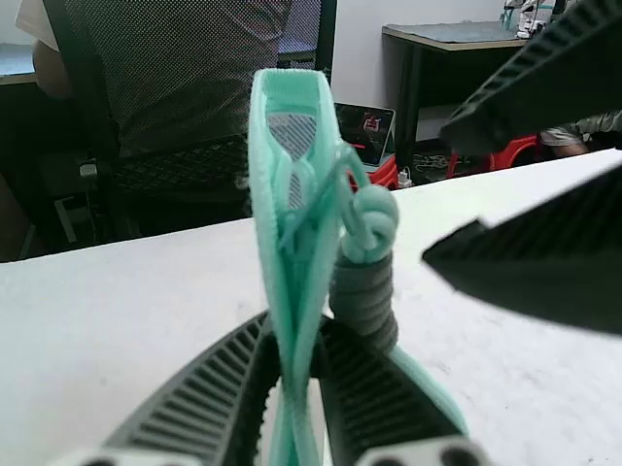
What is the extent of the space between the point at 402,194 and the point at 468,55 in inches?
96.34

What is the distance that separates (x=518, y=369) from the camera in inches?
12.21

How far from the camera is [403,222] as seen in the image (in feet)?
1.582

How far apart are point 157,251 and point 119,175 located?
0.436 metres

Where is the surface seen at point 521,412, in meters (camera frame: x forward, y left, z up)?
(0.281, -0.134, -0.114)

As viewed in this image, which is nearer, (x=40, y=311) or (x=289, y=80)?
(x=289, y=80)

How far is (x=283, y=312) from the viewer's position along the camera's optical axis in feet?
0.345

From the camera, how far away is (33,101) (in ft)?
4.373

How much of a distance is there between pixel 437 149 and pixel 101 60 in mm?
2316

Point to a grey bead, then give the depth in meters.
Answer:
[363, 290], 0.103 meters

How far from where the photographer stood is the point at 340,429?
8.6 cm

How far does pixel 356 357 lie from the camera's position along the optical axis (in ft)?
0.333

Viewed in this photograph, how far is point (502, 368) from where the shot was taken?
0.311 metres

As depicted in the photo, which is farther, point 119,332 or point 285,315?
point 119,332

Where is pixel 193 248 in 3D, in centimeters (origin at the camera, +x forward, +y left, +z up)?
(44.9, 12.1, -1.4)

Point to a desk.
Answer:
(457,38)

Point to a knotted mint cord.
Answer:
(370,224)

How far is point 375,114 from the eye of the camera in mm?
1431

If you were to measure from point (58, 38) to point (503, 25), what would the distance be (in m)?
2.397

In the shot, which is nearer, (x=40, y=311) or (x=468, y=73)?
(x=40, y=311)

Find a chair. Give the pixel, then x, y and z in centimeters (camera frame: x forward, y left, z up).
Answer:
(175, 116), at (87.8, 27.3, 23.4)
